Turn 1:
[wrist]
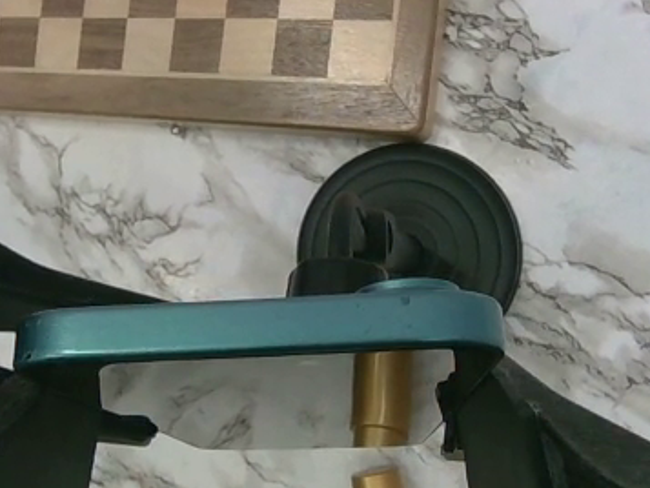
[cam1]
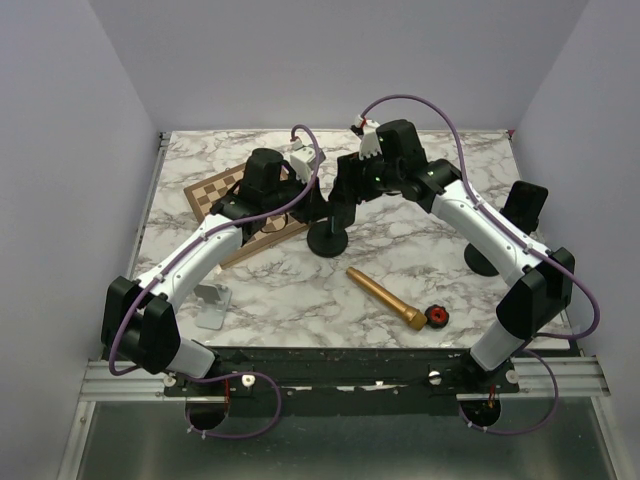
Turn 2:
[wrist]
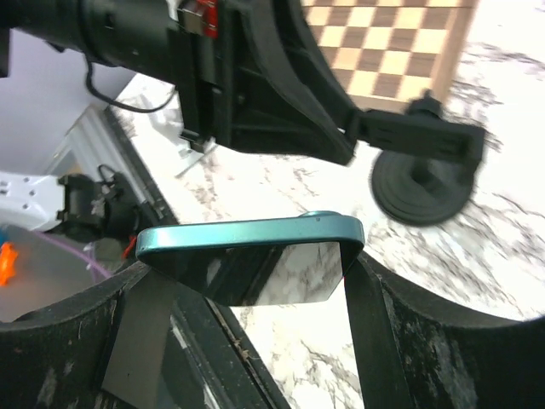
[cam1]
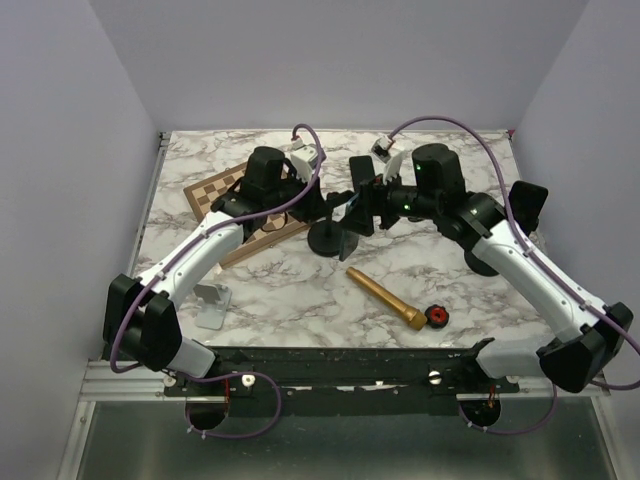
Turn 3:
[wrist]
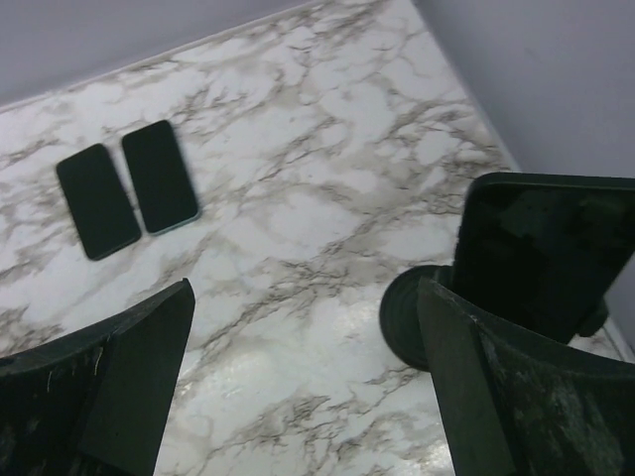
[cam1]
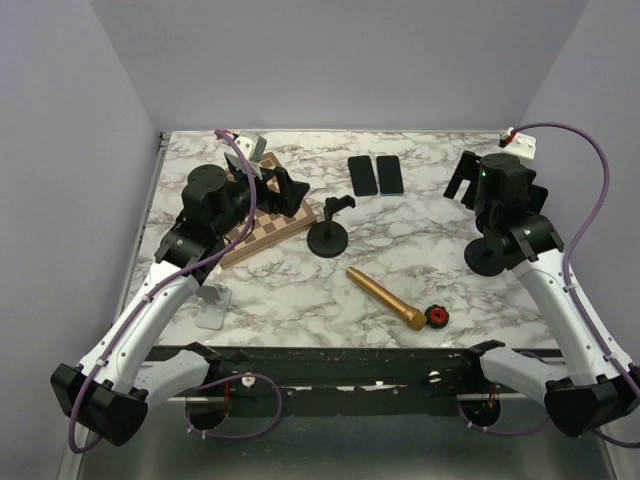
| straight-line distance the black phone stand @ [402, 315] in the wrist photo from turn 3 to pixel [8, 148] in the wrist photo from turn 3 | 553 millimeters |
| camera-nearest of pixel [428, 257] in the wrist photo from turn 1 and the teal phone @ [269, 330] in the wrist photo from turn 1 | the teal phone @ [269, 330] in the wrist photo from turn 1 |
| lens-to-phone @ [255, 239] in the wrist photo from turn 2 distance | 92 millimeters |
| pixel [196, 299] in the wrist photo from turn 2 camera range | 495 millimeters |
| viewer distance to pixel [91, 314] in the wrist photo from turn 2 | 76 millimeters |
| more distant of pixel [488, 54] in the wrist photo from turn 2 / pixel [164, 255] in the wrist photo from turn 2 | pixel [488, 54] in the wrist photo from turn 2 |
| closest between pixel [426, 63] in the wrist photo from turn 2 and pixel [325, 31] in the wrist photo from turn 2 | pixel [426, 63] in the wrist photo from turn 2 |
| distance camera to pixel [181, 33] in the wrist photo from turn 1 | 392 millimeters |
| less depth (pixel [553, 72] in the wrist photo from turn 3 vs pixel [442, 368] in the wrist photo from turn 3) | pixel [442, 368] in the wrist photo from turn 3 |
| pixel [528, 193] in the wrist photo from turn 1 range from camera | 357 millimeters |
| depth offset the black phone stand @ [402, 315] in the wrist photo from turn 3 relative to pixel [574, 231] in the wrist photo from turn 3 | 245 millimeters |
